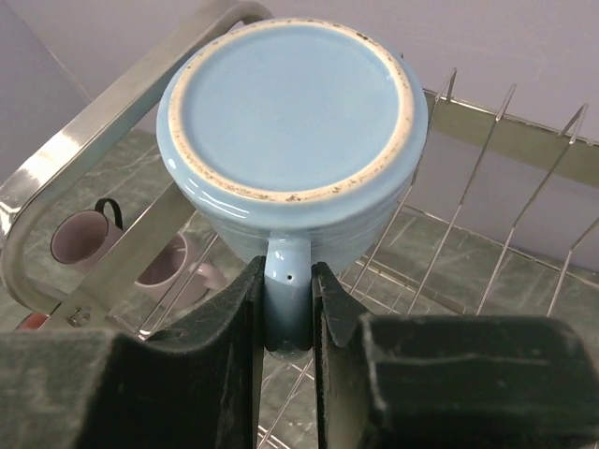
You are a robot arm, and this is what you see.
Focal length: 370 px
### whats closer to the camera the point at (289, 275) or the point at (504, 285)
The point at (289, 275).

### Tell me how far into the scene the point at (226, 145) sits, measured from the camera. Roughly is fine.
0.13 m.

### In terms of distance from the camera, does the point at (426, 173) exceed the point at (320, 51)?
Yes.

### Check whether the distance from the camera to the point at (70, 327) exceeds 0.08 m.
Yes.

### Between the point at (334, 302) and the point at (226, 145), what's the distance? Roughly is fine.
0.07 m.

### Please compute the straight-line distance between the point at (426, 173) and the point at (504, 285). Roughly is fine.
0.19 m.

### 0.24 m: is the point at (334, 302) farther than that from the camera?
No.

